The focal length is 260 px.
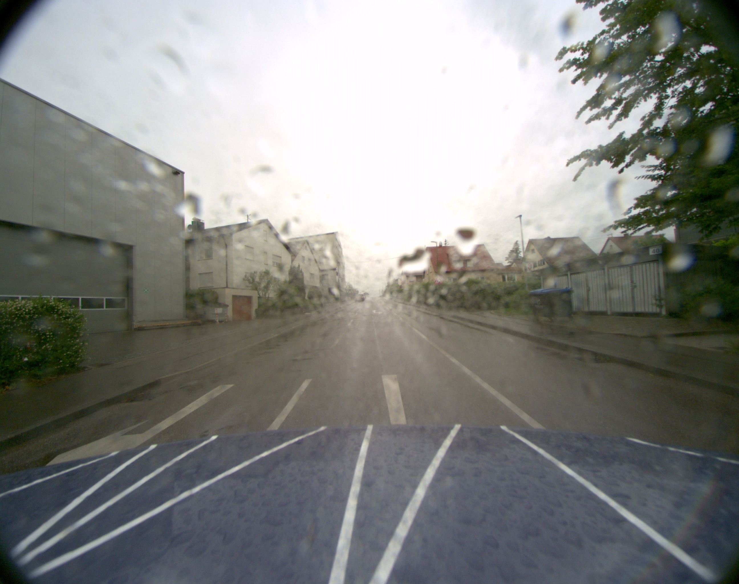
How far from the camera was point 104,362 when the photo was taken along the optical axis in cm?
710

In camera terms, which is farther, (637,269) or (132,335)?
(132,335)

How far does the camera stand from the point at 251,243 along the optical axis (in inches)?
1064

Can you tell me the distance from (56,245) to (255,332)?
10.3 meters

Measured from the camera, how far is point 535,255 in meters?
47.7

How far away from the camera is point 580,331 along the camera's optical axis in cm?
872

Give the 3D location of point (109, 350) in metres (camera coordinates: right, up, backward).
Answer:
(-8.81, -1.88, -8.76)

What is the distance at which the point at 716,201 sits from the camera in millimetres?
4846

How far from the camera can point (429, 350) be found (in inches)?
295

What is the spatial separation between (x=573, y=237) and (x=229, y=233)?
55.9 m

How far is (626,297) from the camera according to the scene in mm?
9077

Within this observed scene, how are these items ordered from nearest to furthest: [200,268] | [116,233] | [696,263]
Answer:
[696,263] < [116,233] < [200,268]

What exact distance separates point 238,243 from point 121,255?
10.8 metres

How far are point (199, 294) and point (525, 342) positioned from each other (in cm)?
2041

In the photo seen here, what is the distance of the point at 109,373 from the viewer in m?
6.00

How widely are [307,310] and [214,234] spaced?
39.5ft

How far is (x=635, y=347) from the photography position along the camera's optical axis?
6311 mm

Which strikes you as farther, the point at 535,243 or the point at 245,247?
the point at 535,243

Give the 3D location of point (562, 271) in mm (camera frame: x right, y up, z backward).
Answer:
(8785, 1099, -11918)

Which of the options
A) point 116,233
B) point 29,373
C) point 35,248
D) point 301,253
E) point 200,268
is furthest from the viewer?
point 301,253

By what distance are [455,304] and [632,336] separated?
15428mm

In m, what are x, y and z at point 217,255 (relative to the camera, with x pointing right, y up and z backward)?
(-14.89, 3.78, -25.13)

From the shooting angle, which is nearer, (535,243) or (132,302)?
(132,302)
